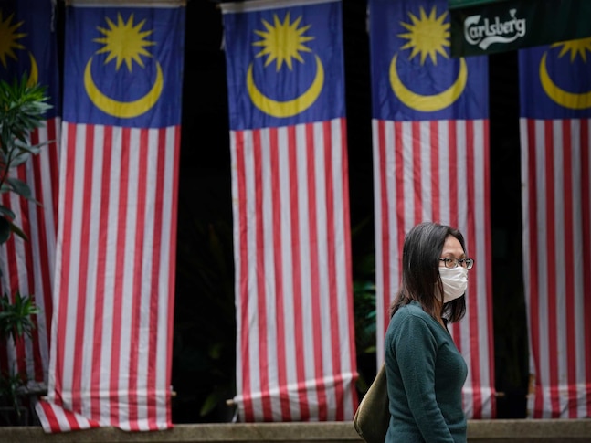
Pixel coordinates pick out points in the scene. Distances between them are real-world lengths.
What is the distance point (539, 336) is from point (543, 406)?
0.53 metres

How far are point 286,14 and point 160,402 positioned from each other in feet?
10.4

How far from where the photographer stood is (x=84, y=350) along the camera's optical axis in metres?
16.1

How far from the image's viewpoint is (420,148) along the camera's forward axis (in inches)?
645

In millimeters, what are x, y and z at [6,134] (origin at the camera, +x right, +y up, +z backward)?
(-1949, 586, -14583)

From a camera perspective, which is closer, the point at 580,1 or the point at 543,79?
the point at 580,1

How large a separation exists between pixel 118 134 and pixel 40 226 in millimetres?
1010

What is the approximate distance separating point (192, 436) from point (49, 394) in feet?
3.68

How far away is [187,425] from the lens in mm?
15970

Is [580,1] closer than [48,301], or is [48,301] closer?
[580,1]

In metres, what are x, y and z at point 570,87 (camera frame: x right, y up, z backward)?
(2.12, 1.03, -16.56)

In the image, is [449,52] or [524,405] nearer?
[449,52]

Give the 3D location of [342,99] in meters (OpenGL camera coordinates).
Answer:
(0.36, 0.94, -16.54)

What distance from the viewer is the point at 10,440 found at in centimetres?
1584

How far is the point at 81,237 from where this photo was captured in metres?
16.3

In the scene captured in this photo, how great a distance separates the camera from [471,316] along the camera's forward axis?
16214 millimetres

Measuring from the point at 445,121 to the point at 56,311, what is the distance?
10.7ft

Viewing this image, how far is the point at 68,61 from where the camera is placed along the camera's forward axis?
16.7 meters

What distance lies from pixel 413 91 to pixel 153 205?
7.11ft

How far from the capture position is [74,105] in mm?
16532

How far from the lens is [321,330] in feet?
53.2
